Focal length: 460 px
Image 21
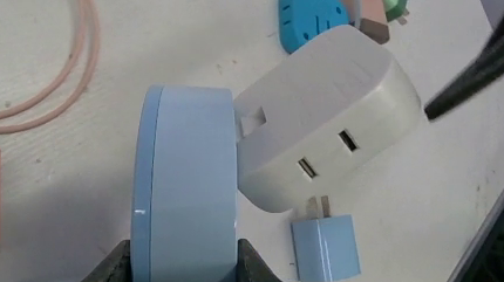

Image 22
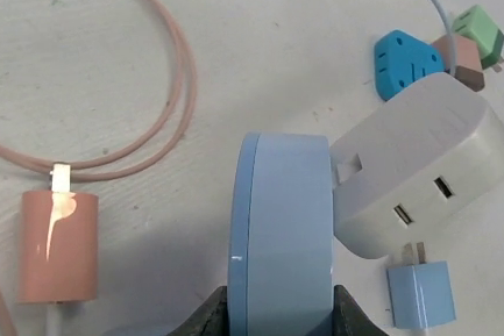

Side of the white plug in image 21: right.
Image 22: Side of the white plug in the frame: right.
